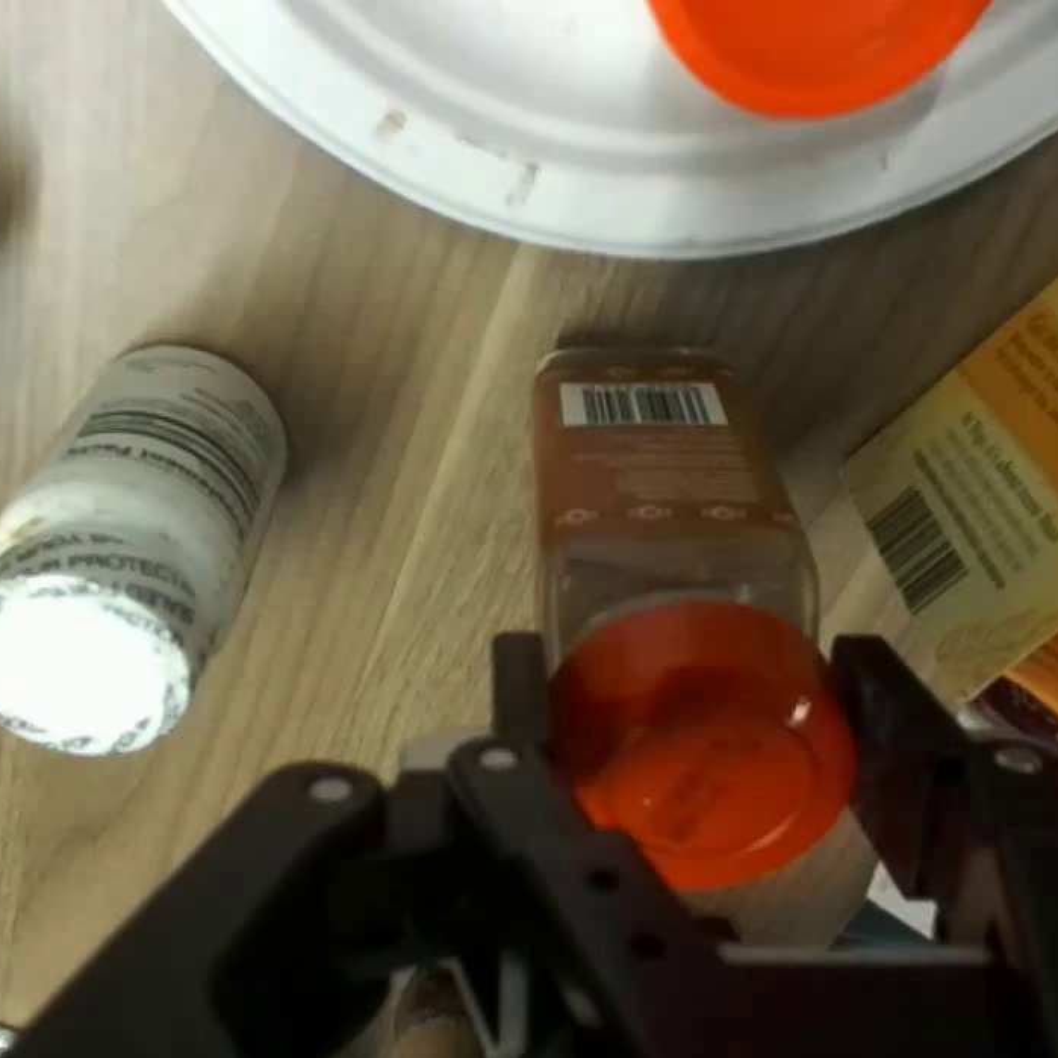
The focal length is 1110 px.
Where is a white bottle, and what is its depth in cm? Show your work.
Location: (126, 535)
Endpoints: (18, 495), (236, 606)
Size in pixels = sqrt((236 - 18)^2 + (606 - 495)^2) = 245 px
Real size: about 4.2 cm
Depth = focal length * real size / size in pixels = 1110 * 4.2 / 245 = 19.0 cm
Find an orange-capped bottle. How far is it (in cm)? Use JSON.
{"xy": [704, 751], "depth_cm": 14.9}
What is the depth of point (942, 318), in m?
0.236
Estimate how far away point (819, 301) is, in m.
0.235
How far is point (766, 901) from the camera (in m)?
0.344
